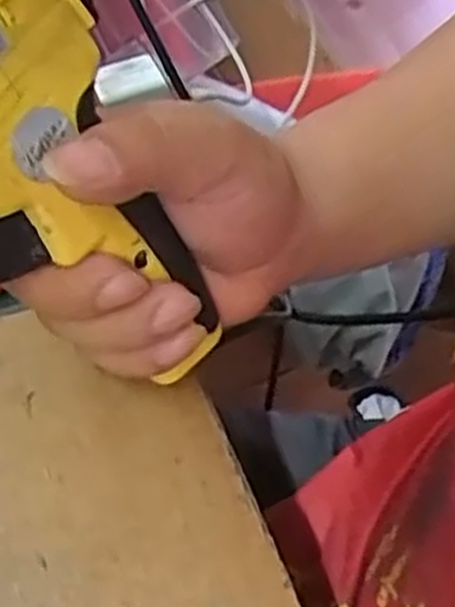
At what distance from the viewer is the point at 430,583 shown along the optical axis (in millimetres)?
298

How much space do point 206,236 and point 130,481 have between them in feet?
0.284

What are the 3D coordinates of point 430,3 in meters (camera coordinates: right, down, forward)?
(0.447, -0.663, 2.079)

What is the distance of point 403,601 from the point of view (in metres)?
0.313

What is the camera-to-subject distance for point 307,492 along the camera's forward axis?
404 mm

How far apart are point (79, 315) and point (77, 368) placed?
4.6 cm

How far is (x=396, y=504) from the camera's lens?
371 millimetres

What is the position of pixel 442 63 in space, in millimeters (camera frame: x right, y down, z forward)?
(87, -97, 378)

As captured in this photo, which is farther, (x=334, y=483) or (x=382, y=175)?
(x=334, y=483)

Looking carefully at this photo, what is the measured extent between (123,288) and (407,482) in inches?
6.95

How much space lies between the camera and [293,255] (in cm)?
32.0

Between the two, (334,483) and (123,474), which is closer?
(123,474)

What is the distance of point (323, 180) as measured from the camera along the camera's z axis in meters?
0.318

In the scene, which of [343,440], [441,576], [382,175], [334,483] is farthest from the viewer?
[343,440]

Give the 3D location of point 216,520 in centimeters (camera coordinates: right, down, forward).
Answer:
(-0.4, 7.3, 28.7)

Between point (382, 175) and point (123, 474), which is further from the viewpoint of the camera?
point (382, 175)

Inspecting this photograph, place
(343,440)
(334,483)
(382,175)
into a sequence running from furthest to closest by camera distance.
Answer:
(343,440) > (334,483) > (382,175)

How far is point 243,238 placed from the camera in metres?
0.287

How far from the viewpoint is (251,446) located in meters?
0.492

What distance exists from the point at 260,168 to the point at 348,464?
0.595ft

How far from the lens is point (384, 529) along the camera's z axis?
0.367m

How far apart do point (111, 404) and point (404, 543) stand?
5.03 inches

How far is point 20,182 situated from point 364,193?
13.8cm
